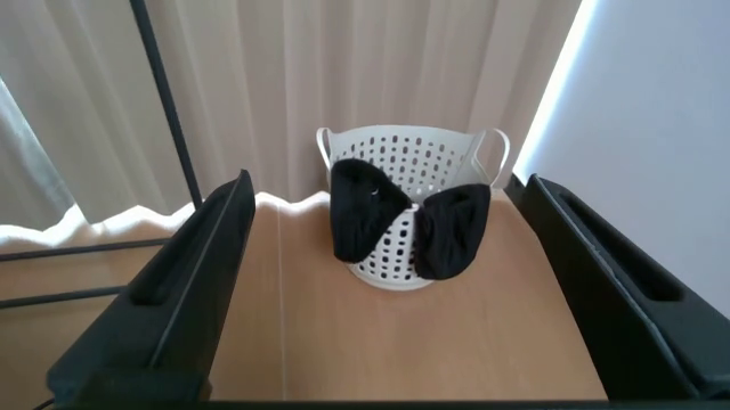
(1) I'd like to know which is nearer the camera: the point at (643, 219) or the point at (305, 188). Use a full sentence.
Solution: Comparing the point at (643, 219) and the point at (305, 188), the smaller distance from the camera belongs to the point at (643, 219).
(2) what is distance of the point at (463, 139) to the camera
(in cm) Use a full sentence.
Solution: The image puts the point at (463, 139) at a depth of 100.4 cm.
(3) How far back from the lens is the point at (575, 377) in cm? Use a full sentence.
Solution: In this image, the depth of the point at (575, 377) is roughly 86.5 cm.
(4) is the point at (65, 203) behind the point at (376, 355) depth-wise
Answer yes or no.
Solution: Yes.
(5) please estimate depth for the point at (534, 160)
(in cm) Use a full sentence.
Solution: The point at (534, 160) has a depth from the camera of 122.6 cm.
(6) How much distance lies between the point at (376, 355) and the point at (305, 188), point to point in cm? Use a full sentence.
Solution: A string stretched from the point at (376, 355) to the point at (305, 188) would measure 58.1 cm.
